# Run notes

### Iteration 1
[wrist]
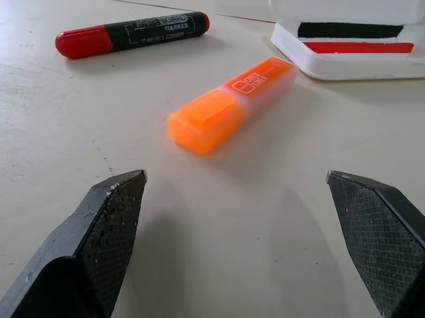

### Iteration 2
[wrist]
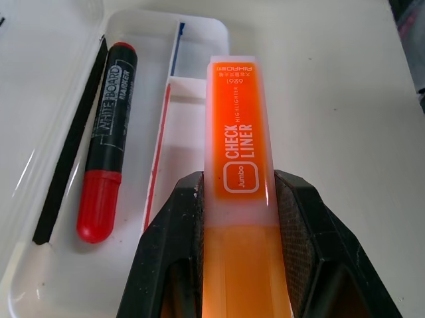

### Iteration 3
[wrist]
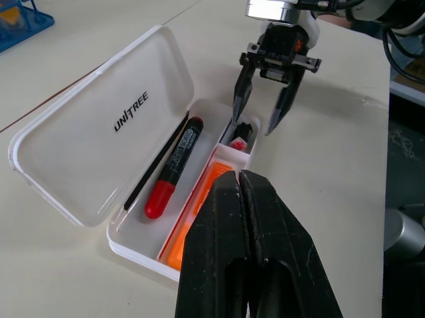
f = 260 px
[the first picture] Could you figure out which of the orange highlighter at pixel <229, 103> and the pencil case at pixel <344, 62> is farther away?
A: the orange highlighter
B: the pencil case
B
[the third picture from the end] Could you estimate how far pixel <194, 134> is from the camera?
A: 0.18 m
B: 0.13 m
B
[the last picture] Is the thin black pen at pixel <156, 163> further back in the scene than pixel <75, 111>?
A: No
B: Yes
B
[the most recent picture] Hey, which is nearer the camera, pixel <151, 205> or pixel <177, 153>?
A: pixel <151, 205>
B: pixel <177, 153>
A
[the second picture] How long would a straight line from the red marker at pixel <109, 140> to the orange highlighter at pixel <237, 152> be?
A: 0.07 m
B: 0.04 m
A
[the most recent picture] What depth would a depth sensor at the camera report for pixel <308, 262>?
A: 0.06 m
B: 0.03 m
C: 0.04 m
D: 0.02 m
A
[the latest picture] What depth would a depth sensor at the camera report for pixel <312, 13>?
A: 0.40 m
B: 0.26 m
B
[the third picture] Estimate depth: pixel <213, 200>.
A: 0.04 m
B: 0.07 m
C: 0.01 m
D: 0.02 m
B
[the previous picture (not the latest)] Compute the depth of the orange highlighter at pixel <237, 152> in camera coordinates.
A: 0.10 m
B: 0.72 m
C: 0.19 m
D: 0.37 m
A
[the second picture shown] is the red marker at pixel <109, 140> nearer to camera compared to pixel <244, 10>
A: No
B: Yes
B
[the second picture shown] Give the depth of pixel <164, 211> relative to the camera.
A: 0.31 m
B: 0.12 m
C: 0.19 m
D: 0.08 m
D
